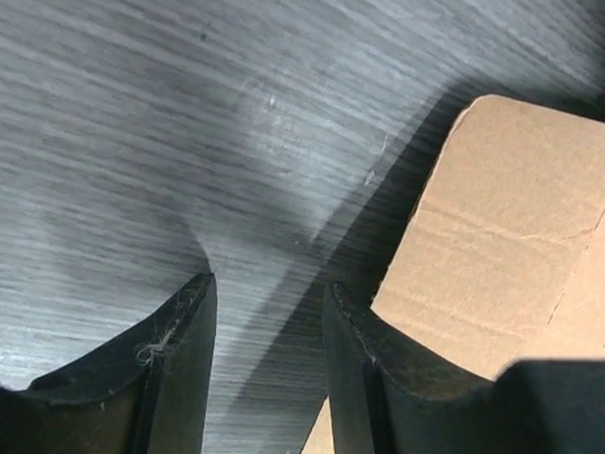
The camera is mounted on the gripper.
Prompt: Tell me how far into the scene the spot at column 431, row 143 sits, measured from the camera. Give it in cm. A rough figure will do. Don't use digits.
Response: fifteen centimetres

Prompt: What's the camera depth reading for the spot at column 8, row 377 in cm? A rough figure will do. Don't use digits.
Response: fourteen centimetres

Prompt: Please estimate how far the spot at column 8, row 377 lies from the spot at column 508, row 168. Give it in cm. A rough figure will do. Don't use digits.
Response: sixteen centimetres

Prompt: depth from camera for the spot at column 500, row 255
Give it in cm. A rough figure will do. Don't use digits.
Response: sixteen centimetres

Prompt: As seen in the photo, which lies farther from the camera: the spot at column 99, row 237 or the spot at column 508, row 168?
Response: the spot at column 508, row 168

Prompt: How far do you reckon the spot at column 336, row 135 is from the spot at column 99, row 237 in cm? A rough figure will do. Don't use digits.
Response: seven centimetres

